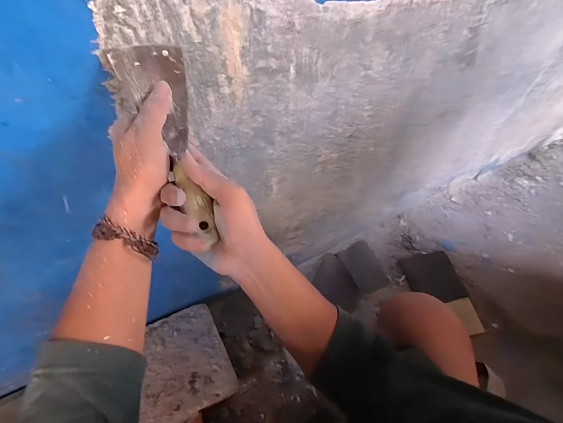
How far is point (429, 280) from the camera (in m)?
0.858
